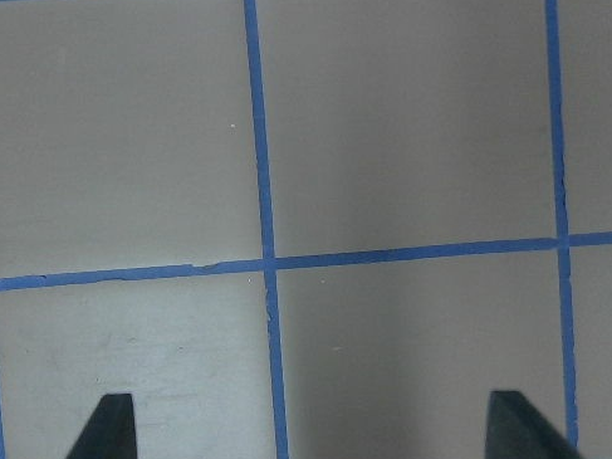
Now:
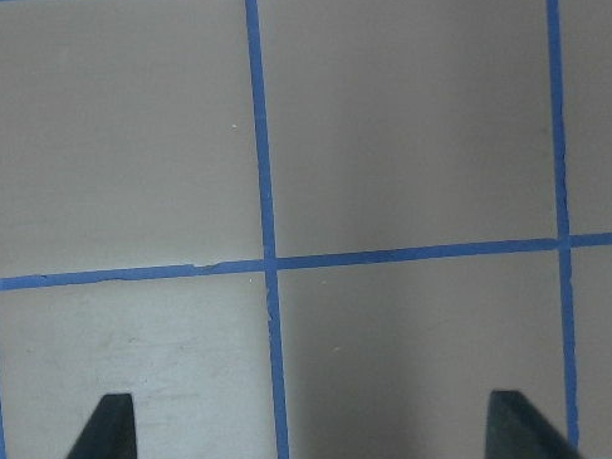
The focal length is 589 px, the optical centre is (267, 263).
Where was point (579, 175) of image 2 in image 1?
[578, 174]
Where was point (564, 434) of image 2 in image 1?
[564, 434]
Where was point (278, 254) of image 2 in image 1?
[277, 254]
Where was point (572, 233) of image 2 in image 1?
[571, 232]
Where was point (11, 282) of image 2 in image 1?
[11, 282]
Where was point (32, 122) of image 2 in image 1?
[30, 123]
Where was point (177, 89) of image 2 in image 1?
[176, 90]
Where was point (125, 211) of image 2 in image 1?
[123, 212]
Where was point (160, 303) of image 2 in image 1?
[159, 303]
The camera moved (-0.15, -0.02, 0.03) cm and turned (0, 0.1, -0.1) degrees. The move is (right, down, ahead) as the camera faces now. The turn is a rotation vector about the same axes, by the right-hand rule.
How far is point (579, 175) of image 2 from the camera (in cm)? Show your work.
Same point in image 1: (578, 174)
Lens distortion: small
Without the rotation = (578, 174) rotated by (0, -0.1, 0.1) degrees = (577, 175)
Parallax in x = 577 - 579 = -2 px, too small to triangulate
Estimated depth ~ 47.3 cm
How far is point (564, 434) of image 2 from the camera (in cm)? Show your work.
Same point in image 1: (564, 434)
Lens distortion: small
Without the rotation = (564, 434) rotated by (0, -0.1, 0.1) degrees = (562, 434)
Parallax in x = 562 - 564 = -2 px, too small to triangulate
Estimated depth ~ 48.2 cm
